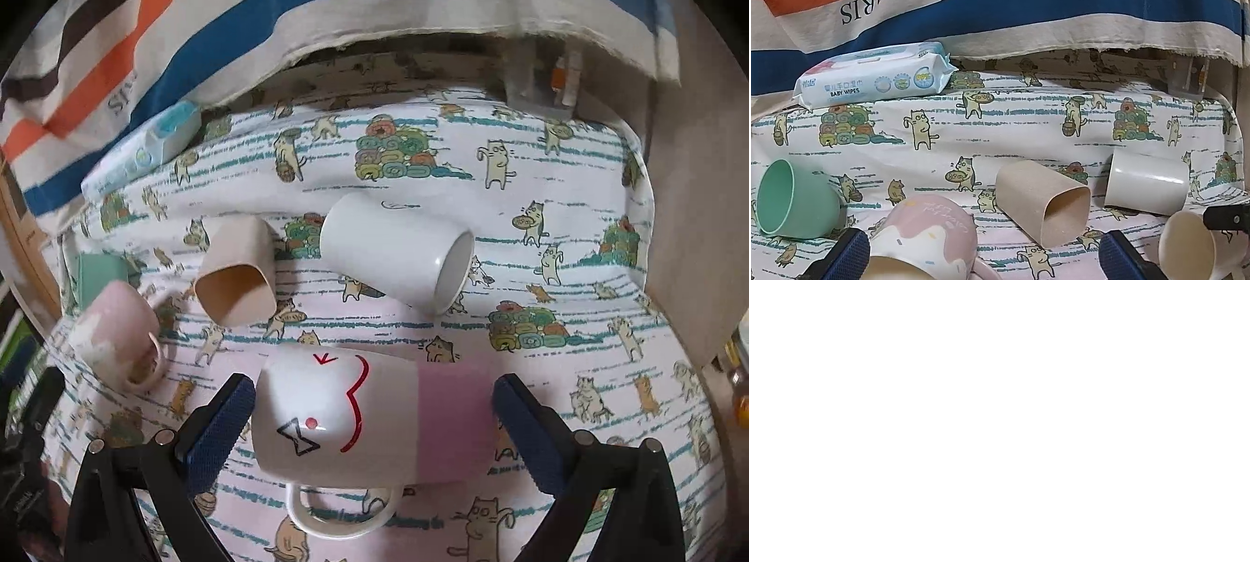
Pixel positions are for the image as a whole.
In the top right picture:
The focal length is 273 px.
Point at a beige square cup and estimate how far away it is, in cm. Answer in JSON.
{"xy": [1042, 204], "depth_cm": 25.2}
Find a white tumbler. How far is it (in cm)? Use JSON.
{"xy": [1145, 182], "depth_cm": 29.7}
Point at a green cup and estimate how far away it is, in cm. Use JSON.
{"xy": [795, 200], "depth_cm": 23.6}
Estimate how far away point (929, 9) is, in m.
0.35
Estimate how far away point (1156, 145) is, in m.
0.37
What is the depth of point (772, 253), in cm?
24.0
